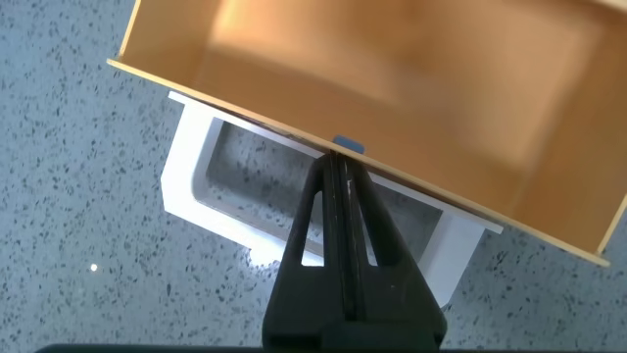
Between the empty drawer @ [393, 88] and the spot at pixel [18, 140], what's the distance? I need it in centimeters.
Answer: The distance is about 23.4 centimeters.
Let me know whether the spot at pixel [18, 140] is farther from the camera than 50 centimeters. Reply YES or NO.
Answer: NO
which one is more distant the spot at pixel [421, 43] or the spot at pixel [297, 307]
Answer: The spot at pixel [421, 43] is the farther one.
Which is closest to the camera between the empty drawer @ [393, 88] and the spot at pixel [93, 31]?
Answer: The empty drawer @ [393, 88] is closer to the camera.
